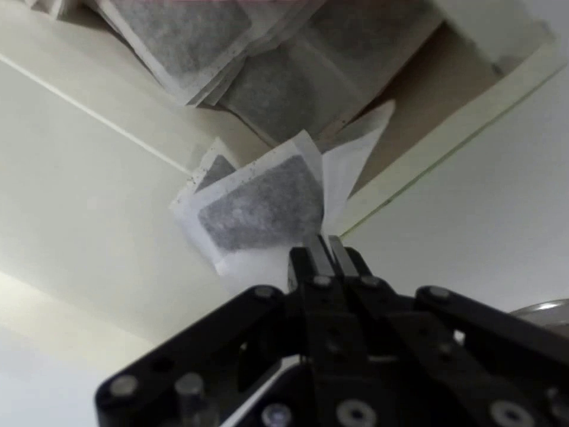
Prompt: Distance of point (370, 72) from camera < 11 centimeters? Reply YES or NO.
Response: NO.

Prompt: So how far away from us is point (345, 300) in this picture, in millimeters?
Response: Approximately 122 millimeters.

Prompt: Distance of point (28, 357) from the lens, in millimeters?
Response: Approximately 485 millimeters.

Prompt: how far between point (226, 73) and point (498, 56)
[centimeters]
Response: Approximately 12.7 centimeters.

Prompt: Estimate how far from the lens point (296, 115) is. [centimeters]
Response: Approximately 26.6 centimeters.

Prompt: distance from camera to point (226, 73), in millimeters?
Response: Approximately 231 millimeters.

